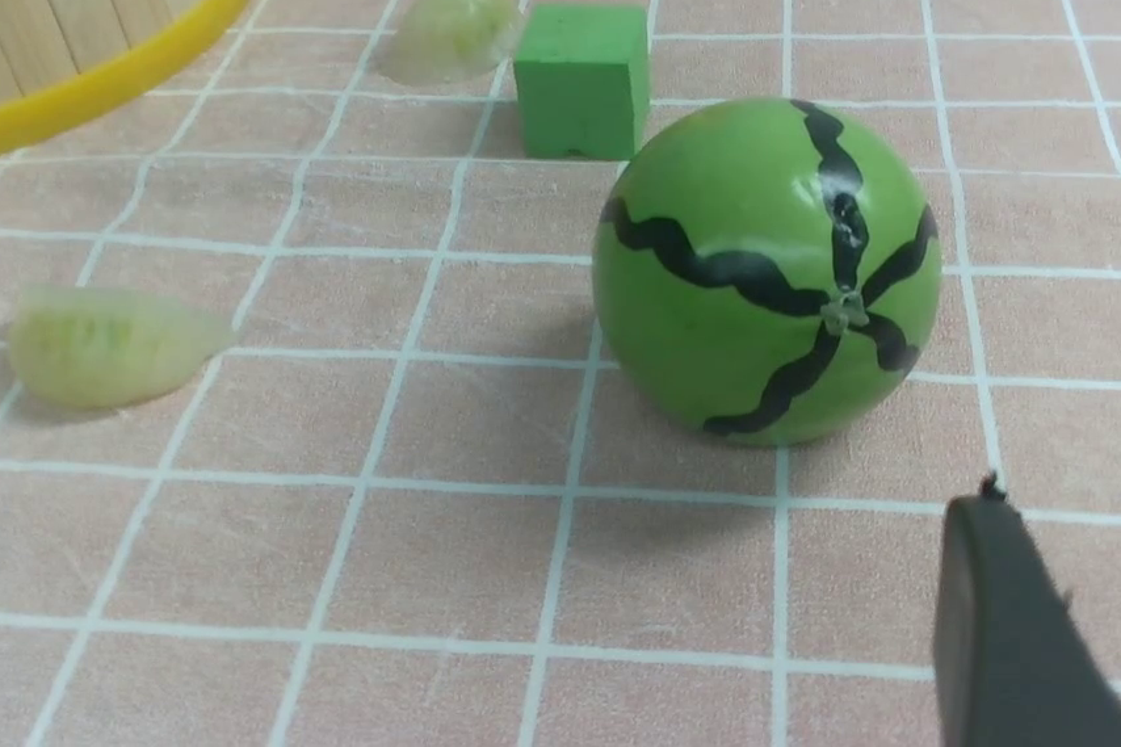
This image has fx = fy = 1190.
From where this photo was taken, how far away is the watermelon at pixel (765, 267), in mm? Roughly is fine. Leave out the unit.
231

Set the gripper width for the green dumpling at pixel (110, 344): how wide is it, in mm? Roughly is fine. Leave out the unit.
30

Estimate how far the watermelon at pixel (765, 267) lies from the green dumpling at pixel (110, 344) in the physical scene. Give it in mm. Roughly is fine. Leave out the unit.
169

